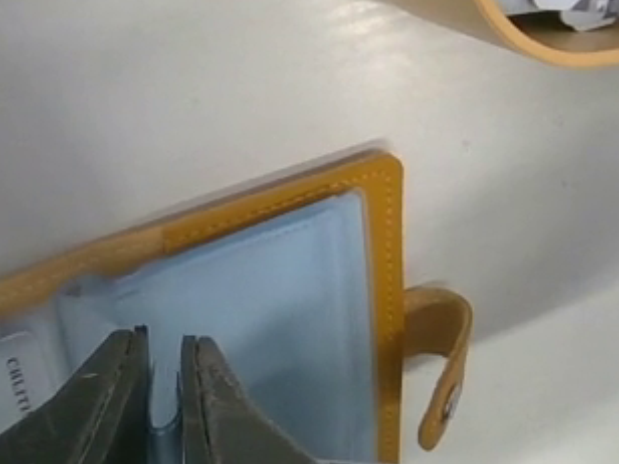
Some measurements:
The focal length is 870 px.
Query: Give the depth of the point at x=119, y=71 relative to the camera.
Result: 15.9 cm.
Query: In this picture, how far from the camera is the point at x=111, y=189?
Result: 16.7 cm.
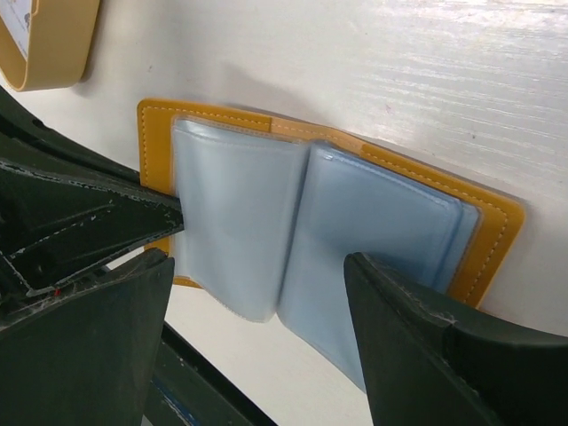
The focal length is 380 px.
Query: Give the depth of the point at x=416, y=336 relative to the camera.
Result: 8.3 cm.
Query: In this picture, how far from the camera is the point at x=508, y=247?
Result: 12.5 cm.
